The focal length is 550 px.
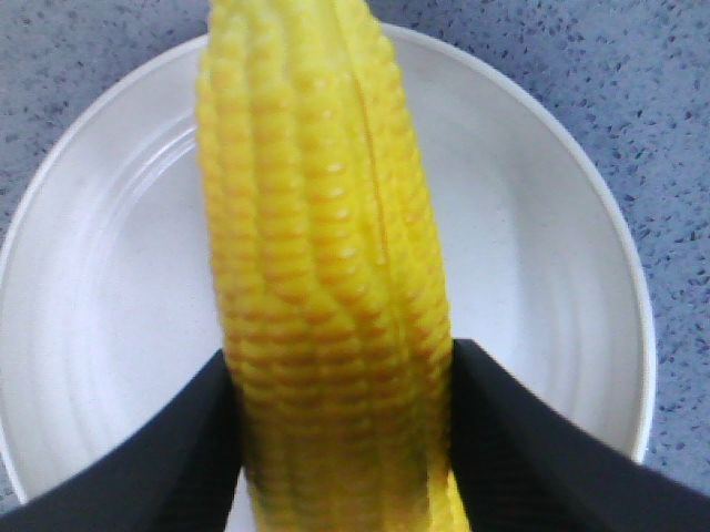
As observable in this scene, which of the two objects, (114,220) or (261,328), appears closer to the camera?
(261,328)

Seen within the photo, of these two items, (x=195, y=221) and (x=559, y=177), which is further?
(x=195, y=221)

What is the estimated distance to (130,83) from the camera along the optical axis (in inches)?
6.62

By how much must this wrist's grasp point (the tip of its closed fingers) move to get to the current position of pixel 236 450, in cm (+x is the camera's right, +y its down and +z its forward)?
(-2.0, 0.8, -1.8)

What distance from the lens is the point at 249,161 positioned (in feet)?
0.289

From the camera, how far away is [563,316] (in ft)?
0.560

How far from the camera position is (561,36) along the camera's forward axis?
0.181 meters

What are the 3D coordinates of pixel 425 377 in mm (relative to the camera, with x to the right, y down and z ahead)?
(15, 24, 99)

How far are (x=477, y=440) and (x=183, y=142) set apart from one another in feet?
0.440

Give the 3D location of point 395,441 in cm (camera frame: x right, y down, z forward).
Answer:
(0.9, 3.4, 9.6)

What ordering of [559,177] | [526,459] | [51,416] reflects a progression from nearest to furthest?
[526,459]
[559,177]
[51,416]

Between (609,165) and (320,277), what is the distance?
0.427 ft

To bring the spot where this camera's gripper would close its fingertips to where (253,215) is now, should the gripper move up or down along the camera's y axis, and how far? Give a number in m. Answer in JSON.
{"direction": "up", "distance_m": 0.035}

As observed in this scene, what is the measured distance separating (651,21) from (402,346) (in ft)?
0.502

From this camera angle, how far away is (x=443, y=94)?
17.3cm

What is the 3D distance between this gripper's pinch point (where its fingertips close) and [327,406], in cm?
2.7

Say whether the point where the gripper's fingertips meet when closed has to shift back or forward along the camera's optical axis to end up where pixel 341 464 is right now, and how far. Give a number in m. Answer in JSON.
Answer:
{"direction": "back", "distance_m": 0.025}

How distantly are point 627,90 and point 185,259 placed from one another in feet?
0.509

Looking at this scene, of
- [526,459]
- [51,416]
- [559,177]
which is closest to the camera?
[526,459]

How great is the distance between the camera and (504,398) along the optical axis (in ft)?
0.297

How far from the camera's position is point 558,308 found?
0.171 m

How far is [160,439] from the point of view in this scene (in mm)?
81

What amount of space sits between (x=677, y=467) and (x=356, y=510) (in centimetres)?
13.0

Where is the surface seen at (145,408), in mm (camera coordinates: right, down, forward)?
(-68, 57, 191)

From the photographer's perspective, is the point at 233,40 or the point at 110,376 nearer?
the point at 233,40

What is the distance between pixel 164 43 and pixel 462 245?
0.411ft

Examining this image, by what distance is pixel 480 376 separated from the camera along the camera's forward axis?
0.099 m
